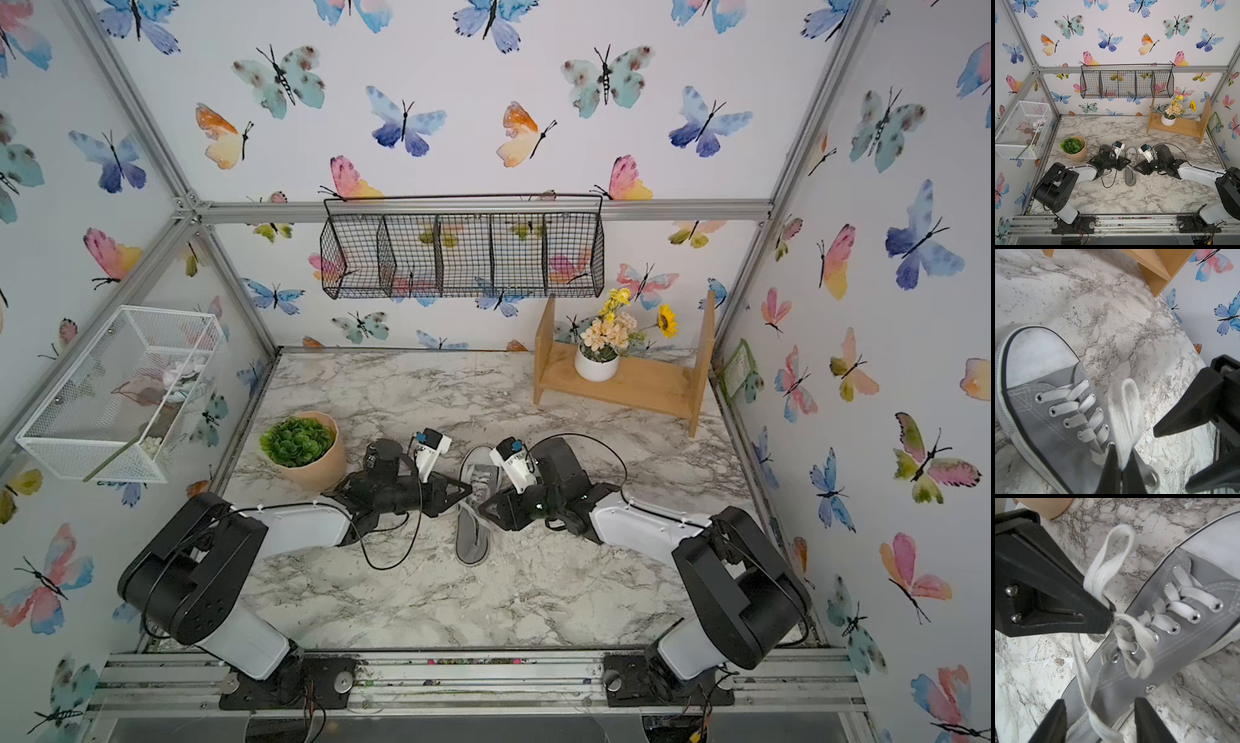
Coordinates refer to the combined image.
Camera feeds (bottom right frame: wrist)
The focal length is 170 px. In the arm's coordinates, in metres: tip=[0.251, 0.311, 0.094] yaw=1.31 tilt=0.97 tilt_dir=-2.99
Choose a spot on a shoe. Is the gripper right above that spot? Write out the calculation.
Shoe: pixel (1193, 625)
Spot straight below the gripper: (1122, 705)
Error right in the image: about 0.056 m
Error up in the image: about 0.050 m
Image right, in the arm's axes = (cos(yaw), sin(yaw)) = (cos(1.31), sin(1.31)) = (0.258, 0.966)
Image up, in the arm's axes = (-sin(yaw), cos(yaw)) = (-0.966, 0.258)
Move = error right * image right + error up * image up = 0.056 * (0.258, 0.966) + 0.050 * (-0.966, 0.258) = (-0.034, 0.067) m
New position = tip + move = (0.251, 0.311) + (-0.034, 0.067) = (0.217, 0.378) m
Length of the move = sqrt((-0.034)^2 + 0.067^2) = 0.075 m
Lined up (within 0.02 m)? 0.075 >= 0.02, so no
